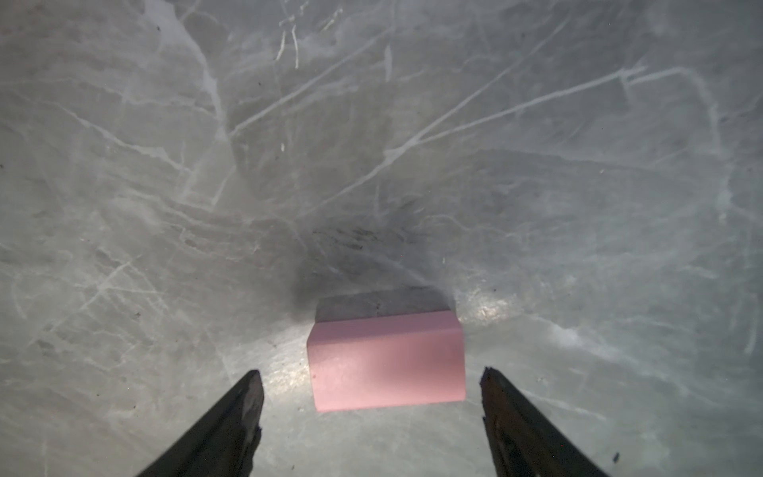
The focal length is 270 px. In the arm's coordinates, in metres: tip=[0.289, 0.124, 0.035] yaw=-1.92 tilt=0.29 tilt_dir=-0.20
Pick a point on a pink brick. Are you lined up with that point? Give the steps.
Pink brick: at (386, 362)
Going straight down, the gripper lands at: (371, 368)
Error right in the picture: about 0.007 m
Error up in the picture: about 0.001 m
Picture right, in the arm's axes = (cos(yaw), sin(yaw)) = (cos(-1.92), sin(-1.92)) = (-0.342, -0.940)
Picture up, in the arm's axes = (-sin(yaw), cos(yaw)) = (0.940, -0.342)
Move = error right * picture right + error up * picture up = 0.007 * (-0.342, -0.940) + 0.001 * (0.940, -0.342) = (-0.001, -0.007) m
Target = tip + move = (0.289, 0.124) + (-0.001, -0.007) = (0.288, 0.117) m
Distance to move = sqrt((-0.001)^2 + (-0.007)^2) = 0.007 m
Lined up (within 0.02 m)? 0.007 < 0.02, so yes
